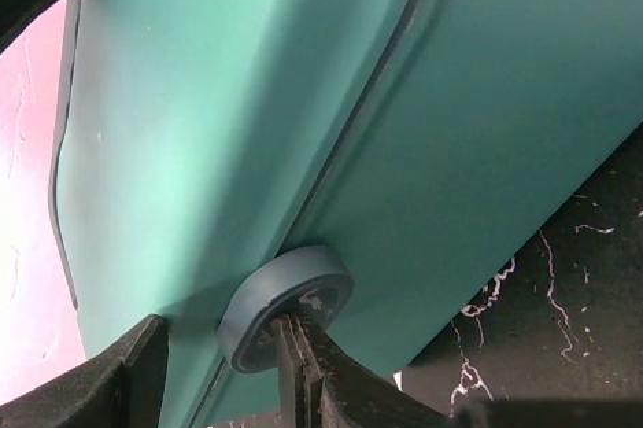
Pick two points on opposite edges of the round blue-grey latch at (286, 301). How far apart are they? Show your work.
Actual span ≈ 4.1 cm
Edge pixels: (223, 352), (340, 259)
Apparent span = √((340 - 223)² + (352 - 259)²) = 149 px
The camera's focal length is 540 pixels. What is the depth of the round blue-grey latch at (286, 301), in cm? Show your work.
Depth = focal length · actual span / apparent span = 540 · 4.1 / 149 = 14.9 cm
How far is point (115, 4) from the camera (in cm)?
16.0
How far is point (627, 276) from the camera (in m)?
0.184
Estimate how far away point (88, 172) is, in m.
0.204
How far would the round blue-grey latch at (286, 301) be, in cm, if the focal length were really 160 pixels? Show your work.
Depth = focal length · actual span / apparent span = 160 · 4.1 / 149 = 4.4 cm
